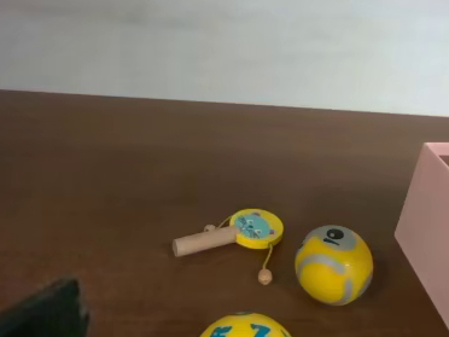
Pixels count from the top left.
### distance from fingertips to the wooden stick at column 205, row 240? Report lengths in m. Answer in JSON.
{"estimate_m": 0.245}

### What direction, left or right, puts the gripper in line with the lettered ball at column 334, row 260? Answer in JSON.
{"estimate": "right"}

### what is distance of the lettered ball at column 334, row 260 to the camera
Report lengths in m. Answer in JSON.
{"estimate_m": 0.272}

